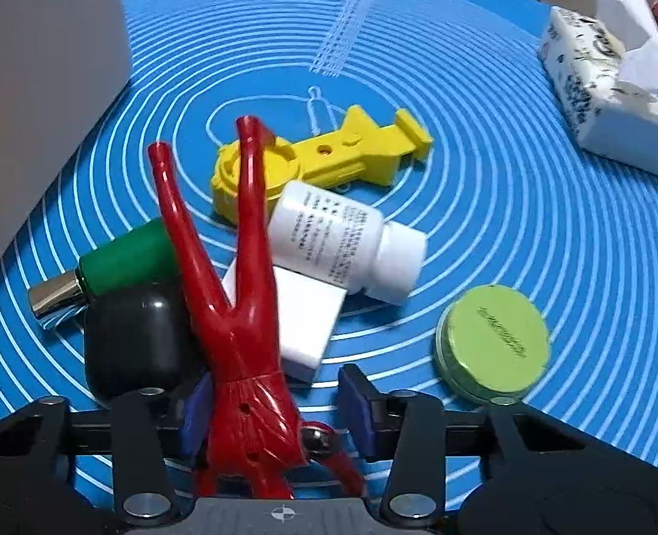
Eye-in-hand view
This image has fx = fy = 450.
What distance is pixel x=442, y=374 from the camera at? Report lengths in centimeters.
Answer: About 17.5 centimeters.
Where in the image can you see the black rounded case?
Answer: x=138, y=342
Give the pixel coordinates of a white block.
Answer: x=304, y=324
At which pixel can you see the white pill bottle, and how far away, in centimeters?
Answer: x=347, y=239, 16.7 centimeters
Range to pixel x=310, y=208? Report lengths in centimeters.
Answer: Its depth is about 16.9 centimeters.
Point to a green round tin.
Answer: x=492, y=342
